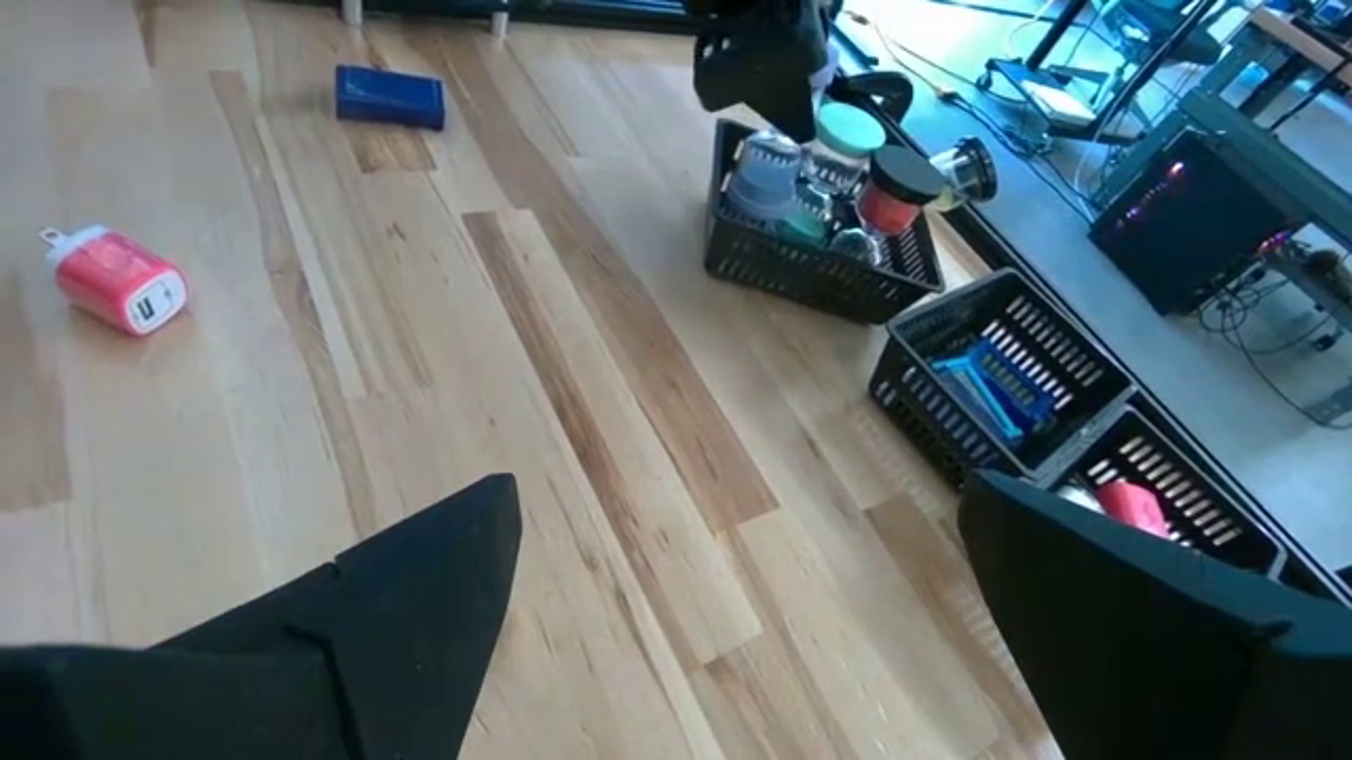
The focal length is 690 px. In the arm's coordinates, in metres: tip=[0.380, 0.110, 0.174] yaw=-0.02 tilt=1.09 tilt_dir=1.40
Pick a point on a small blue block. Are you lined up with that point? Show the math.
Small blue block: pixel (383, 96)
Spot straight below the gripper: (573, 751)
Gap right in the picture ≈ -0.163 m
Gap up in the picture ≈ 0.341 m
Picture right, in the arm's axes = (cos(yaw), sin(yaw)) = (cos(-0.02), sin(-0.02)) = (1.000, -0.020)
Picture up, in the arm's axes = (-sin(yaw), cos(yaw)) = (0.020, 1.000)
Move = gap right · picture right + gap up · picture up = -0.163 · (1.000, -0.020) + 0.341 · (0.020, 1.000) = (-0.156, 0.344) m
Goal = tip + move = (0.380, 0.110) + (-0.156, 0.344) = (0.224, 0.454) m
Length of the move = √((-0.156)² + 0.344²) = 0.378 m
Lined up (within 0.02 m)? 0.378 ≥ 0.02, so no
